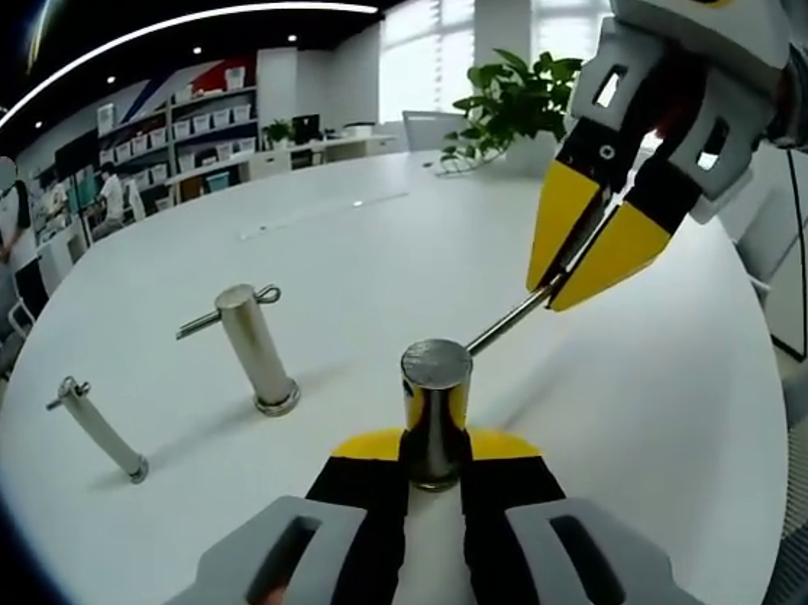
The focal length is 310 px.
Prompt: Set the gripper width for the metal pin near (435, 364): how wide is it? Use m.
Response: 0.018 m.

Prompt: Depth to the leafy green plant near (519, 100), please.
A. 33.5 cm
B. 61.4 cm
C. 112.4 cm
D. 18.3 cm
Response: B.

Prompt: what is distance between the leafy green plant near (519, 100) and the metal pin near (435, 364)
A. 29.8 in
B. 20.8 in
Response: A.

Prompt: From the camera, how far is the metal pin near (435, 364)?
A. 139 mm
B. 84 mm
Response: B.

